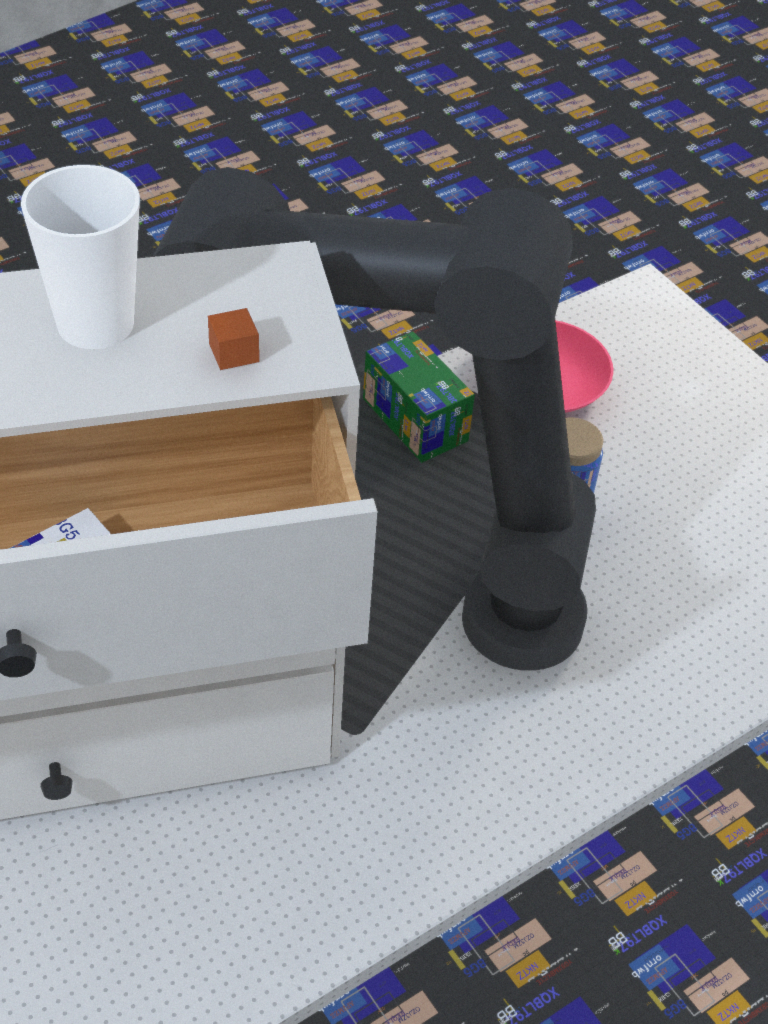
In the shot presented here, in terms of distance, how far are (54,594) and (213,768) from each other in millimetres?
433

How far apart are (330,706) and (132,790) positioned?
202 mm

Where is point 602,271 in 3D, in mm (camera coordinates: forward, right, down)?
(3378, 490, -539)

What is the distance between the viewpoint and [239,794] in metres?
1.41

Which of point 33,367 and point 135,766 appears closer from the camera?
point 33,367

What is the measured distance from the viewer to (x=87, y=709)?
127.4cm

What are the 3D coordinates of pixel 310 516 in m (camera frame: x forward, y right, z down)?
(1.002, -0.049, 0.003)

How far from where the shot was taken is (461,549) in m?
1.62

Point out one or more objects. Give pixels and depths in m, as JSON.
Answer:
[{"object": "block", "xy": [233, 338], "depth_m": 1.056}]

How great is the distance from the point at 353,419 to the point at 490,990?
141.0cm

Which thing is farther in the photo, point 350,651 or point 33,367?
point 350,651

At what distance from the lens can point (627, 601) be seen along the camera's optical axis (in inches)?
62.47

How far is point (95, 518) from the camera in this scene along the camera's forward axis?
1.15 m

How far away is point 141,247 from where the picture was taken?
3.35 meters

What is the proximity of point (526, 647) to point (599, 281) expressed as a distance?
6.550 feet

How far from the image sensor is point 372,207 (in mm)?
3487

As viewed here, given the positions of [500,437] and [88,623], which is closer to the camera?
[88,623]

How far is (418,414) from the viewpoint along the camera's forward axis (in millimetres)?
1660
